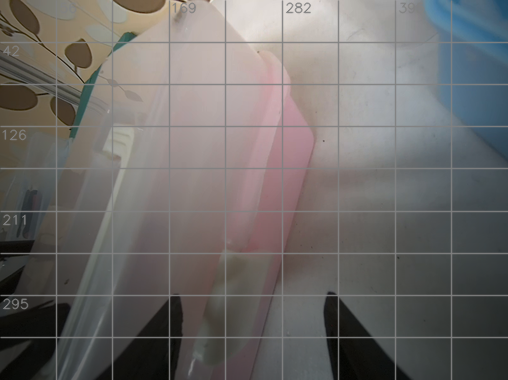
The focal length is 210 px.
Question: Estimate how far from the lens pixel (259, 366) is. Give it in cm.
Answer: 16.4 centimeters

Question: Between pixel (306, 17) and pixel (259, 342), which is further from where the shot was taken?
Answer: pixel (306, 17)

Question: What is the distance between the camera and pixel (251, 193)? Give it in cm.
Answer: 11.6 centimeters

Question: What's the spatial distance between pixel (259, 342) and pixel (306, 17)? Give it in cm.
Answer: 28.8 centimeters

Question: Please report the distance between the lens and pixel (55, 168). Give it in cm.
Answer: 36.4 centimeters

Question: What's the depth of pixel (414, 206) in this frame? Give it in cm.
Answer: 13.5 centimeters

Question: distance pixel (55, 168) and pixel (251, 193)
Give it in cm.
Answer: 43.4 centimeters

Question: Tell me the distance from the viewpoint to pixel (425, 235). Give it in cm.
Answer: 13.0 centimeters

